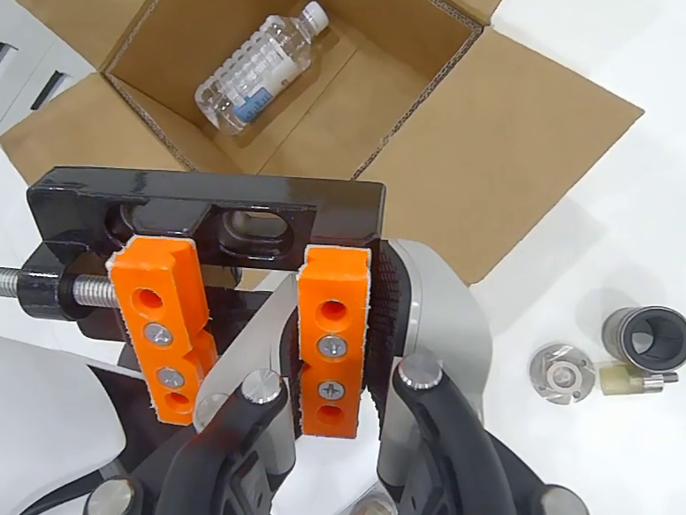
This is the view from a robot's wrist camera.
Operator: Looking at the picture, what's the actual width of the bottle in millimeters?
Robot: 73 millimeters
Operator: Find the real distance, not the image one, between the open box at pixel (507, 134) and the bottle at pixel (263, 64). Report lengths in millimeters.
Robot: 332 millimeters
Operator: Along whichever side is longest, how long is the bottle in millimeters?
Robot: 193 millimeters
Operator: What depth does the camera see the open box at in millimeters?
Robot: 281 millimeters
